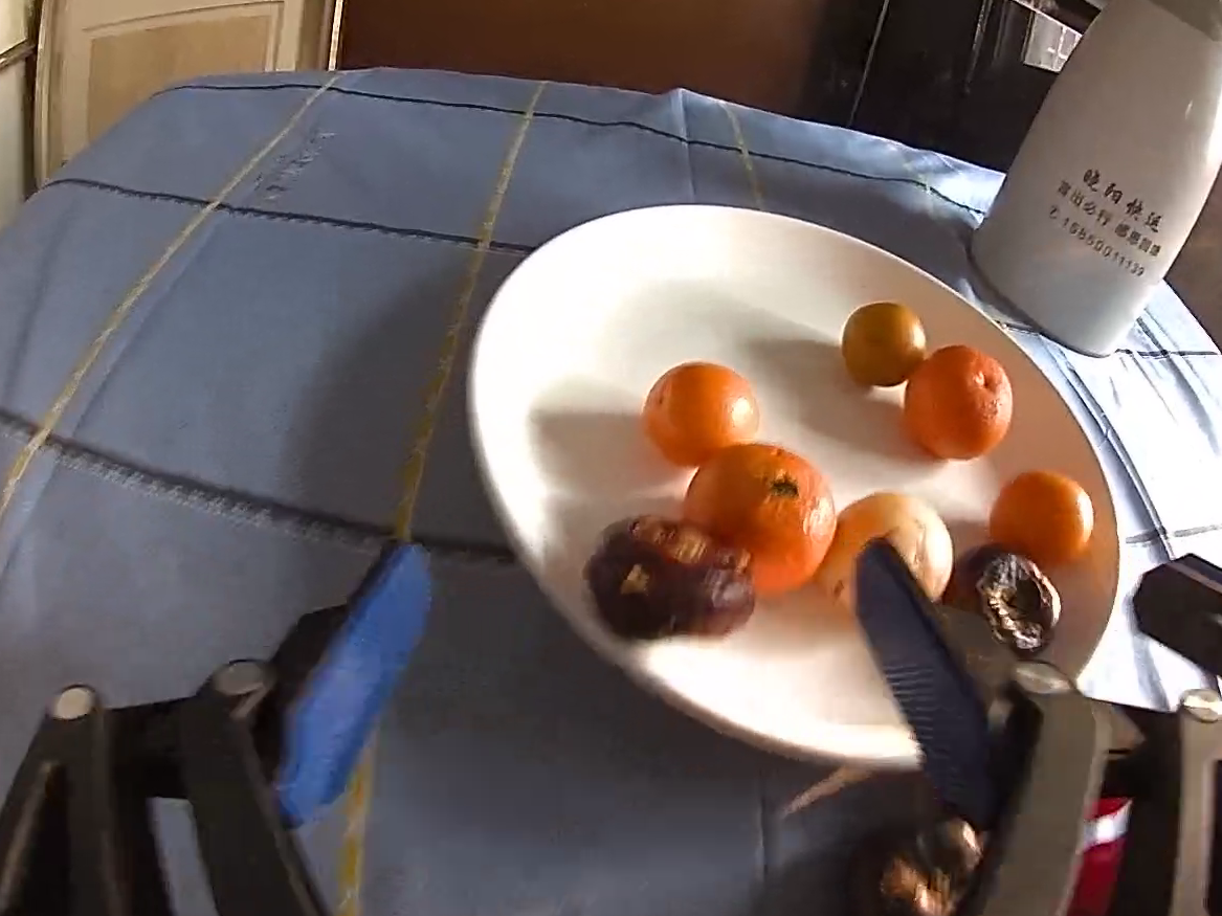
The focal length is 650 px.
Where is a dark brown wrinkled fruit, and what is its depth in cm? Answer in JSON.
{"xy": [662, 578], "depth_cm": 14.3}
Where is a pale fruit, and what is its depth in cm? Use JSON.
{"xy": [889, 516], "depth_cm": 18.0}
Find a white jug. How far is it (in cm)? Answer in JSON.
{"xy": [1105, 191], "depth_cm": 30.8}
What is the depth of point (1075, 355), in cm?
36.4
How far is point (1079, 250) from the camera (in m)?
0.336
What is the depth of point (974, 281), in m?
0.395
